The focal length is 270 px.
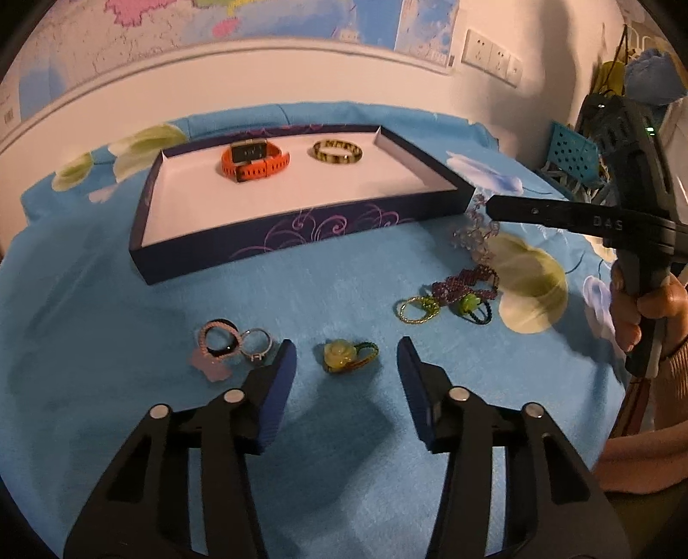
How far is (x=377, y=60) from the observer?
0.33 m

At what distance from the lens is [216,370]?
117mm

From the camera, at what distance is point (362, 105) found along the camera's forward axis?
0.38m

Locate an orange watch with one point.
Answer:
(254, 161)

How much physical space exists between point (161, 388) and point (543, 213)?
0.826 feet

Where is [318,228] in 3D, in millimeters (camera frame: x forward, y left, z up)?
(182, 19, 34)

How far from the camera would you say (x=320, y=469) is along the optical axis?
9.3 cm

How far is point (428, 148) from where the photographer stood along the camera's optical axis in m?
0.39

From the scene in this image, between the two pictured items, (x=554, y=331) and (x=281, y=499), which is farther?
(x=554, y=331)

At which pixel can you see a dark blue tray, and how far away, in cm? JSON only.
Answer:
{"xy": [298, 224], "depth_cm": 17.1}

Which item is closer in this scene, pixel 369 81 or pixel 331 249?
pixel 331 249

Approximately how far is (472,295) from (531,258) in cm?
12.0

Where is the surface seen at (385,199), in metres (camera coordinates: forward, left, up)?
(0.190, -0.029, 0.058)

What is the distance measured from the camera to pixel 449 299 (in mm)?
167

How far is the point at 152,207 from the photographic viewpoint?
0.577ft

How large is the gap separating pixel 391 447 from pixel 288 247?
14.1 centimetres

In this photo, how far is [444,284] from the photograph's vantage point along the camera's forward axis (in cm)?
17.6

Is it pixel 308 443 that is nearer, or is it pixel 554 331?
pixel 308 443

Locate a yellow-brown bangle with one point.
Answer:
(338, 152)

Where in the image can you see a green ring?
[419, 311]

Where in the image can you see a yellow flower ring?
[346,356]

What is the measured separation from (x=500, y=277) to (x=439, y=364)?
0.11 meters
